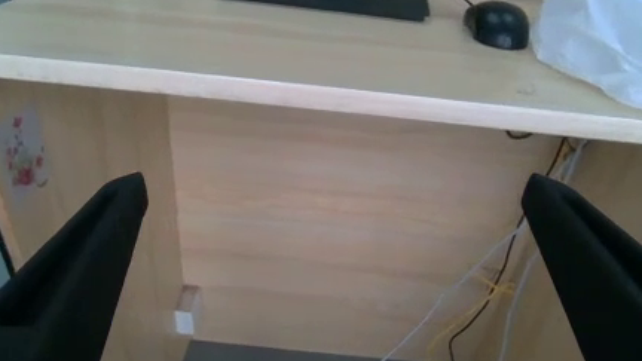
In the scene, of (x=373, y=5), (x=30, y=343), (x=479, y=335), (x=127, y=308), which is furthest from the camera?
(x=479, y=335)

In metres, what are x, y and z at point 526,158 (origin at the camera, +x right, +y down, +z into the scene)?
(0.351, -0.036, 0.857)

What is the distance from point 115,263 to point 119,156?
610 millimetres

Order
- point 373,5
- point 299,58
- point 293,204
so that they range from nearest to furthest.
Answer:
point 299,58, point 373,5, point 293,204

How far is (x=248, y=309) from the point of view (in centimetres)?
109.1

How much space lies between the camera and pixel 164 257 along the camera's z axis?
893mm

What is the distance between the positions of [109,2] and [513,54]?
15.11 inches

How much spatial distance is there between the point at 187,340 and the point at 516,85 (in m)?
0.955

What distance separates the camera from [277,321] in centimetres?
110.9

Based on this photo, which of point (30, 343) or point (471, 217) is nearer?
point (30, 343)

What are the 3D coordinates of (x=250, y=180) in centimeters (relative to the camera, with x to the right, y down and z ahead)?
(-13.3, 0.2, 90.3)

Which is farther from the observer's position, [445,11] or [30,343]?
[445,11]

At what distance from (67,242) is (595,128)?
371 mm

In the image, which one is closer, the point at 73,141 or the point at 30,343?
the point at 30,343

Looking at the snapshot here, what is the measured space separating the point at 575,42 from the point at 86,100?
0.508m

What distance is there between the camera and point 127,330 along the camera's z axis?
75.0cm

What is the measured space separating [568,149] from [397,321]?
1.679ft

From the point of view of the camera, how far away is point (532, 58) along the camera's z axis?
1.481 ft

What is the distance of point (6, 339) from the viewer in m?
0.073

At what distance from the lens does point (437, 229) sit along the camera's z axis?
0.948m

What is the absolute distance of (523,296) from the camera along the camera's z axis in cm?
95.2

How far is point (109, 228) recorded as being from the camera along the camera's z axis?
104 mm

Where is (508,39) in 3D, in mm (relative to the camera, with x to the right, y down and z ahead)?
(172, -129, 466)
